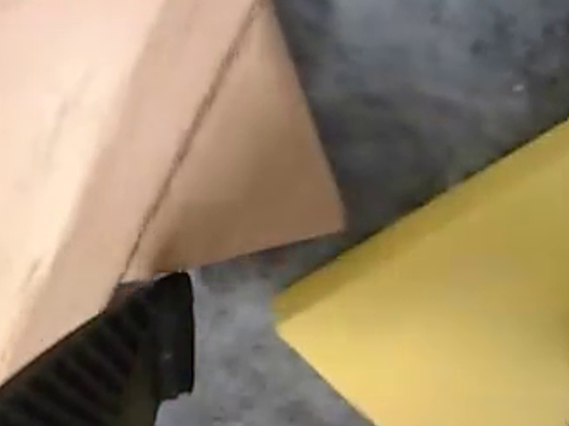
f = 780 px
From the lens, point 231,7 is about 3.6 in away.
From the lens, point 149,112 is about 3.9 in away.
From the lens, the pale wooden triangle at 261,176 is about 4.1 in away.
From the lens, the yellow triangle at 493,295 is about 4.4 in away.
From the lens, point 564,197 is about 4.1 in away.
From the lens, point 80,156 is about 4.4 in away.
